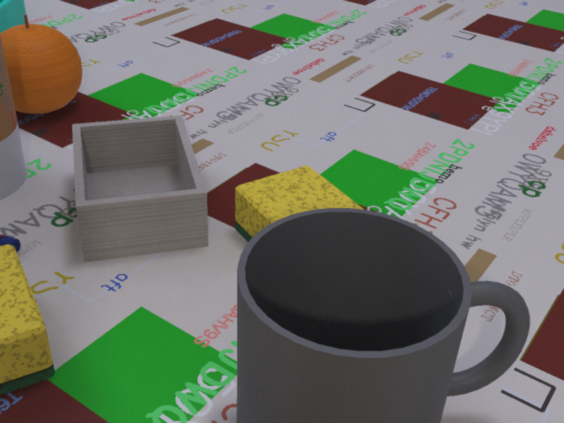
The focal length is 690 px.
<question>How far away from the viewer does the tray at column 134, row 172 sit? Use a full sentence.</question>
<answer>The tray at column 134, row 172 is at a depth of 48.9 cm.</answer>
<question>Are the camera and the mug at column 360, row 307 less than 10 cm apart? Reply YES or NO.</question>
<answer>NO</answer>
<question>Estimate the distance from the camera to pixel column 39, row 291. Tell me briefly.</question>
<answer>Pixel column 39, row 291 sits 38.6 cm from the camera.</answer>
<question>Which object lies further away from the lens, pixel column 523, row 284 or pixel column 492, row 398? Use a full sentence.</question>
<answer>Comparing pixel column 492, row 398 and pixel column 523, row 284, the more distant object is pixel column 523, row 284.</answer>
<question>I want the one farther from the camera, pixel column 471, row 370 or pixel column 177, row 211. Use a full sentence.</question>
<answer>For pixel column 471, row 370 versus pixel column 177, row 211, the deeper object is pixel column 177, row 211.</answer>
<question>how far away is pixel column 152, row 344 from the camera in this shot
Use a full sentence.</question>
<answer>Measured from the camera, pixel column 152, row 344 is 35.6 cm away.</answer>
<question>what depth is pixel column 460, row 354 at
Use a full sentence.</question>
<answer>The range from the camera to pixel column 460, row 354 is 35.8 cm.</answer>
